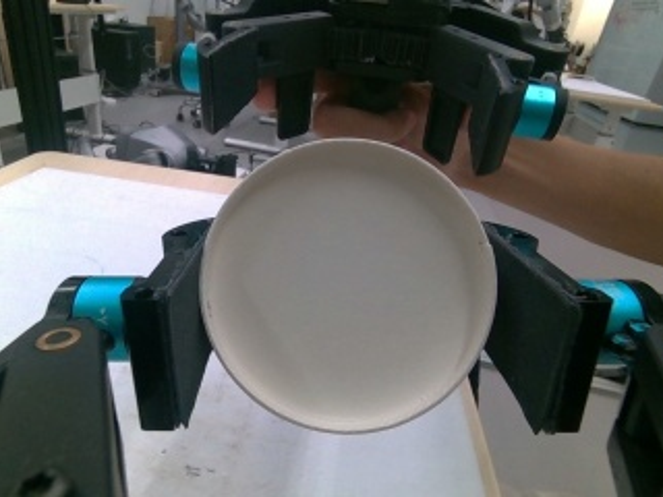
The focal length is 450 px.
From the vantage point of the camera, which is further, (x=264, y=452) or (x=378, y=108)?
(x=264, y=452)

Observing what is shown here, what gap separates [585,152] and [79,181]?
54.1 cm

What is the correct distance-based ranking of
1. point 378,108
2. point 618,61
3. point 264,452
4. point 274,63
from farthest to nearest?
point 618,61, point 264,452, point 378,108, point 274,63

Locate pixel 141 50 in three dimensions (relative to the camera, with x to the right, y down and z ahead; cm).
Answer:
(-152.4, -158.7, 349.9)

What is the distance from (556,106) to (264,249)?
0.10 meters

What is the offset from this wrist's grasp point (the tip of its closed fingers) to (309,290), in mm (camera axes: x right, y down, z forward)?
(-6, 0, -39)

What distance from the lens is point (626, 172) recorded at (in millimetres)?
304

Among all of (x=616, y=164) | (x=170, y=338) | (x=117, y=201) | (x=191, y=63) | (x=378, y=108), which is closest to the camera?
(x=170, y=338)

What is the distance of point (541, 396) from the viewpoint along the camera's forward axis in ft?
0.23

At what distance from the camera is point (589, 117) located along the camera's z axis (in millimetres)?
3255

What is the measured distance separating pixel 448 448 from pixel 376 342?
240 mm

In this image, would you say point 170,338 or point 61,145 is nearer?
point 170,338

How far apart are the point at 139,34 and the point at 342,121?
391.4 cm

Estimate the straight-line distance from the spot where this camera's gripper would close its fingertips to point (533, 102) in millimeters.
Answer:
75

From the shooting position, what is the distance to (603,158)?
0.30 m

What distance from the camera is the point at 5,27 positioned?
110.5 cm

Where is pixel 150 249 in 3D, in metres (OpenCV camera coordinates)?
(-0.178, 0.001, 0.431)

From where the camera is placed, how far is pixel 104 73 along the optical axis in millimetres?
3357

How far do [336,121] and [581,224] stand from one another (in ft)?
0.67

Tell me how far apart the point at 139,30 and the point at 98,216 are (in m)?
3.69

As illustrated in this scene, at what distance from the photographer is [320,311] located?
2.96 inches

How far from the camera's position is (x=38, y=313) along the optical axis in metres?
0.33

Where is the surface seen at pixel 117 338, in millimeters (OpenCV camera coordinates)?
(-35, 15, 71)

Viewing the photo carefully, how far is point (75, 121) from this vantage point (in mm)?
2493

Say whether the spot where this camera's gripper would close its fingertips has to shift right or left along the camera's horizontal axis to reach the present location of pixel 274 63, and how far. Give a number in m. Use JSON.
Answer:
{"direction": "left", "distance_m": 0.025}

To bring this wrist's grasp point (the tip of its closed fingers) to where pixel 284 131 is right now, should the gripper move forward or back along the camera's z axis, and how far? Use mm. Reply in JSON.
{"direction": "forward", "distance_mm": 89}

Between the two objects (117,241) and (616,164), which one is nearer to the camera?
(616,164)
